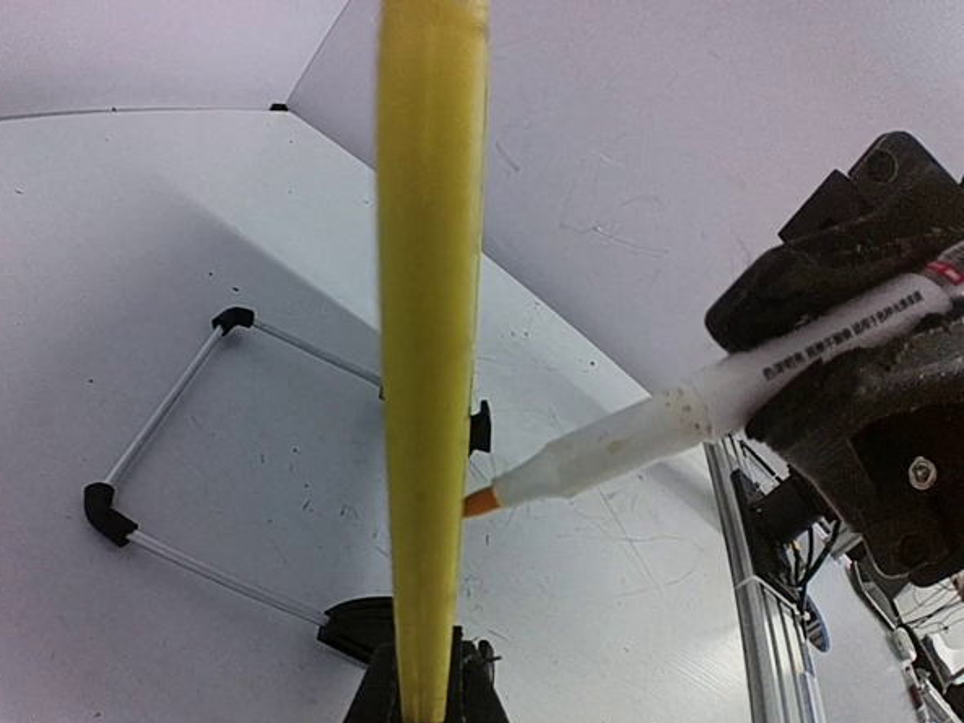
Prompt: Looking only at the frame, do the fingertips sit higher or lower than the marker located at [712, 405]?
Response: lower

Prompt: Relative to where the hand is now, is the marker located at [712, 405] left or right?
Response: right

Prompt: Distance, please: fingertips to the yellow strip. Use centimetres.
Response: about 9.7 centimeters

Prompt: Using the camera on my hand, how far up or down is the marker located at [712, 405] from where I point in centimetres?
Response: up by 5.6 centimeters

